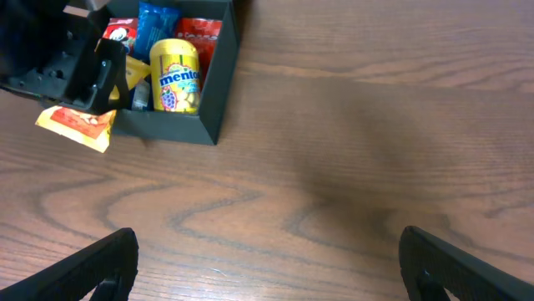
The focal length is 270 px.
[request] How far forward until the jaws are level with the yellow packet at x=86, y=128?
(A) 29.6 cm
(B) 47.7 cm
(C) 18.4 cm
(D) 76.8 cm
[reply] (C) 18.4 cm
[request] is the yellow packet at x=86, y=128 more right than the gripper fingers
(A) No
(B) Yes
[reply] (A) No
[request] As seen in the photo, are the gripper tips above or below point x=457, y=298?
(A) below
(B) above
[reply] (B) above
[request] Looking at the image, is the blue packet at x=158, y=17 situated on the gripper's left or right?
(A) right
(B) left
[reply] (B) left
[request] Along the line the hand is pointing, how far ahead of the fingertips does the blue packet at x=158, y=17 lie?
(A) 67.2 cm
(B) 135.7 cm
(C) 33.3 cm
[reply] (C) 33.3 cm
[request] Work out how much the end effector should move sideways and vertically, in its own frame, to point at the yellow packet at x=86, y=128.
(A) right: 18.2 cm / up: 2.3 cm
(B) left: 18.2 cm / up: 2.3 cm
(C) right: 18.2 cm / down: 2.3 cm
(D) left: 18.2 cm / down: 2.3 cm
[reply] (D) left: 18.2 cm / down: 2.3 cm
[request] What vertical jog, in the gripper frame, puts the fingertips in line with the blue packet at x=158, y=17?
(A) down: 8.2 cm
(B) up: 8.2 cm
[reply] (B) up: 8.2 cm
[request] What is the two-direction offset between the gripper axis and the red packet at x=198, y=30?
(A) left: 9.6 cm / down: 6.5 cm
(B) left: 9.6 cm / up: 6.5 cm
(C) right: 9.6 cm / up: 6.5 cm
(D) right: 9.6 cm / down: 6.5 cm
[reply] (B) left: 9.6 cm / up: 6.5 cm
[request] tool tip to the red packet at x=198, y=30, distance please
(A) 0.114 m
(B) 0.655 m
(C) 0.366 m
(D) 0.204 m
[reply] (C) 0.366 m
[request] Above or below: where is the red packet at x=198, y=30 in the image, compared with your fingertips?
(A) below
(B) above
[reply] (B) above
